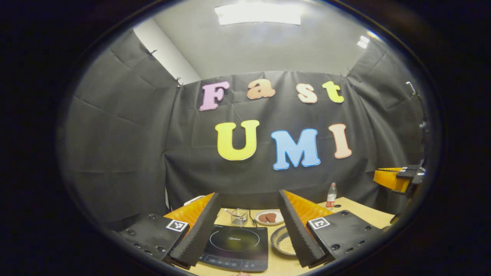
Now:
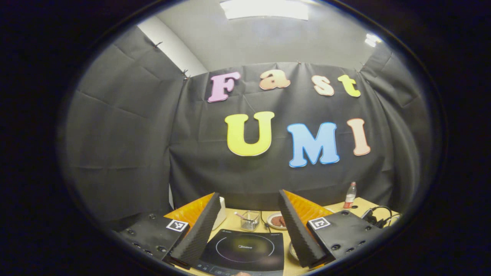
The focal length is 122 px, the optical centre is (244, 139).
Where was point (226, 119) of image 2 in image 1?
[216, 127]
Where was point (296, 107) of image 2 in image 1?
[280, 115]
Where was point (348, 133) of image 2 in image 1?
[329, 138]
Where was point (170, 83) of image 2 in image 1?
[165, 91]
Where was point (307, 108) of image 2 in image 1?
[290, 116]
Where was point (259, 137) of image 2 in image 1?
[245, 143]
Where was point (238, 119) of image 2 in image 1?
[227, 127]
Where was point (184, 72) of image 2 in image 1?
[177, 79]
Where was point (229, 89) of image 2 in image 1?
[219, 98]
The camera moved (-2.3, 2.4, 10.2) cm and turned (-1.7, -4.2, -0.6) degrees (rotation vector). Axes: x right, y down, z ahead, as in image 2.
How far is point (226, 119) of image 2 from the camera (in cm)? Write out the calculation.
Match in image 1: (216, 127)
Lens distortion: small
Without the rotation = (216, 127) rotated by (1.7, 4.2, 0.6) degrees = (225, 123)
Shift in y = 123 - 119 = 4 px, too small to triangulate
Estimated depth ≈ 90.5 cm
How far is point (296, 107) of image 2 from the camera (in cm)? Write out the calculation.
Match in image 1: (280, 115)
Lens distortion: too large to triangulate
Estimated depth ≈ 83.6 cm
